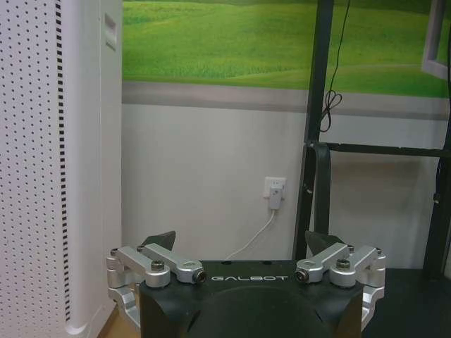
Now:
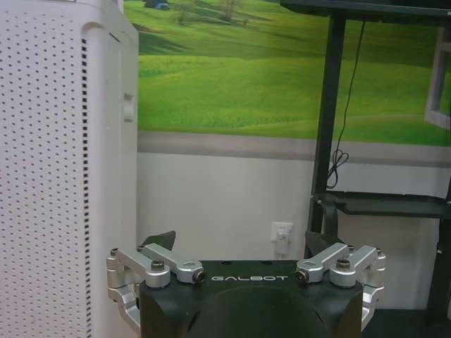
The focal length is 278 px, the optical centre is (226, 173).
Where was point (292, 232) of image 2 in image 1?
[285, 187]
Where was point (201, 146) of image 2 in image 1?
[191, 97]
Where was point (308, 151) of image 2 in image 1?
[300, 102]
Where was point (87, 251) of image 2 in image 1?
[61, 167]
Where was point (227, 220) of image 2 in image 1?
[218, 175]
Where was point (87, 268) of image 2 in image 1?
[62, 187]
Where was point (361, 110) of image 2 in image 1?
[355, 59]
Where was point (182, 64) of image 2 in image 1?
[171, 11]
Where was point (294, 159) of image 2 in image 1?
[287, 111]
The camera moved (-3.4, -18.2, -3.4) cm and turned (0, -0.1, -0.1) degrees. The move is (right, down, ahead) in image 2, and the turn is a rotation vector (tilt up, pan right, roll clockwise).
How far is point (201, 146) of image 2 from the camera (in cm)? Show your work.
In image 1: (191, 97)
Lens distortion: small
Corrected for the turn = (191, 97) rotated by (0, 0.1, 0.1) degrees = (192, 97)
Parallax in y = 97 − 146 = -49 px
Pixels from centre = 97 − 173 = -76 px
Depth = (focal length × move down − pixels from centre × move ahead) ÷ parallax = (278 × (-18.2) − (-76) × (-3.4)) ÷ (-49) = (-5059.6 − 258.4) ÷ (-49) = -5318 ÷ (-49) = 108.5 cm
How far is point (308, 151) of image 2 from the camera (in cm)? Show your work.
In image 1: (300, 102)
Lens distortion: small
Corrected for the turn = (300, 102) rotated by (0, 0.1, 0.1) degrees = (301, 102)
Parallax in y = 102 − 151 = -49 px
Pixels from centre = 102 − 173 = -71 px
Depth = (focal length × move down − pixels from centre × move ahead) ÷ parallax = (278 × (-18.2) − (-71) × (-3.4)) ÷ (-49) = (-5059.6 − 241.4) ÷ (-49) = -5301 ÷ (-49) = 108.2 cm
